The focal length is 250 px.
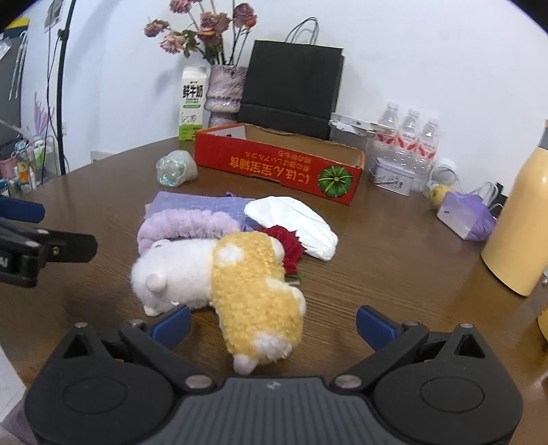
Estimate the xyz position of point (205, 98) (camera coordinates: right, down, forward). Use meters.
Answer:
(-0.205, -0.446, 0.648)

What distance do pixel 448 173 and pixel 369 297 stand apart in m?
0.551

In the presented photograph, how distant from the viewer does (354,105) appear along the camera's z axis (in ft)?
2.065

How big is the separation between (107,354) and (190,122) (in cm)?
75.4

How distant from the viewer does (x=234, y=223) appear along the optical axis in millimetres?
236

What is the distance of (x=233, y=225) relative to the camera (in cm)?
23.5

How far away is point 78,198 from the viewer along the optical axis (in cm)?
32.1

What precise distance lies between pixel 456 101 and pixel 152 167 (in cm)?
81.5

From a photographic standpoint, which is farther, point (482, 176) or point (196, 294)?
point (482, 176)

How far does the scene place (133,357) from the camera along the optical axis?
0.240 feet

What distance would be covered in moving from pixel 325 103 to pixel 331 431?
2.167ft

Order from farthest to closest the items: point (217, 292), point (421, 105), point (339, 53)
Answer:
point (421, 105) > point (339, 53) > point (217, 292)

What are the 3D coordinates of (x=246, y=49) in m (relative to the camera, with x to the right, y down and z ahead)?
(-0.088, -0.636, 0.632)

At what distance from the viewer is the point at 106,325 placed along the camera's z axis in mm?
163

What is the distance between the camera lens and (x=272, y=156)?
0.435 meters

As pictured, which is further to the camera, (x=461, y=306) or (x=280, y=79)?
(x=280, y=79)

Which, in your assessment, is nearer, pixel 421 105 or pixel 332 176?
pixel 332 176

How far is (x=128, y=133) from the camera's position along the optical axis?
948 mm

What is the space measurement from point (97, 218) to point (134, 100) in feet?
2.999

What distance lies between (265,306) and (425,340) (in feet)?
0.305

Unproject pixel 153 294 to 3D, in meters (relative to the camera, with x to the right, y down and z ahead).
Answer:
(-0.084, 0.033, 0.161)

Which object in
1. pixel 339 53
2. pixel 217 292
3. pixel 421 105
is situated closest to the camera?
pixel 217 292

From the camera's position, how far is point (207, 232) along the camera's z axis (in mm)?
222
